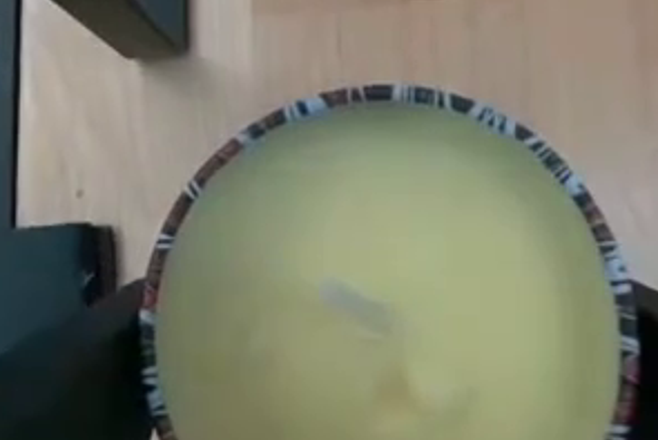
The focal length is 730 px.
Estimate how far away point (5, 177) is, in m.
0.133
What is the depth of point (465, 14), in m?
0.123
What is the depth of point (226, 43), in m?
0.129
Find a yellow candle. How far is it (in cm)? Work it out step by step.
Location: (382, 322)
Opposite edges: (157, 362), (616, 319)
Apparent size = √((616 − 157)² + (362 − 319)²) = 461 px
Actual size ≈ 5.4 cm
Distance = focal length × actual size ÷ apparent size = 730 × 5.4 ÷ 461 = 8.6 cm
